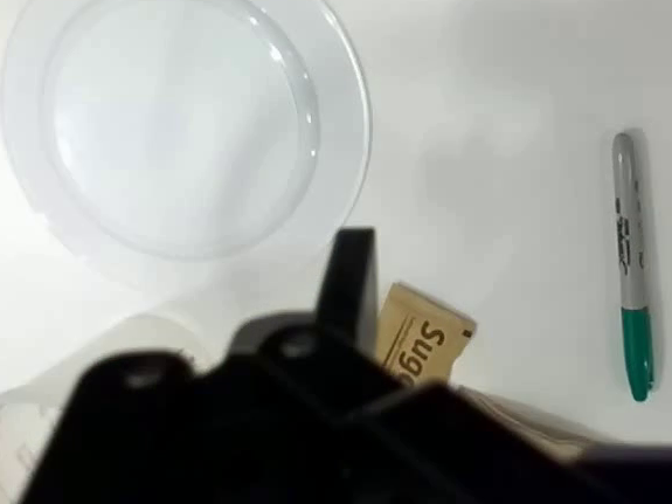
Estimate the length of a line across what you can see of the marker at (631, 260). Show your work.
True size ≈ 13.9 cm
Edges: (622, 132), (641, 400)
Apparent size = √((641 − 622)² + (400 − 132)²) = 269 px
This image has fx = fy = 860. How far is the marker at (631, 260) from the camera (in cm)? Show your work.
Distance from the camera = focal length × true size / apparent size = 860 × 13.9 / 269 = 44.4 cm
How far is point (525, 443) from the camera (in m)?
0.090
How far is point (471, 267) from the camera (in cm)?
43.5
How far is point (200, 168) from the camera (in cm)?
43.4
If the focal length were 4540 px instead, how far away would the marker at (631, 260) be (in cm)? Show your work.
Distance from the camera = focal length × true size / apparent size = 4540 × 13.9 / 269 = 234.6 cm
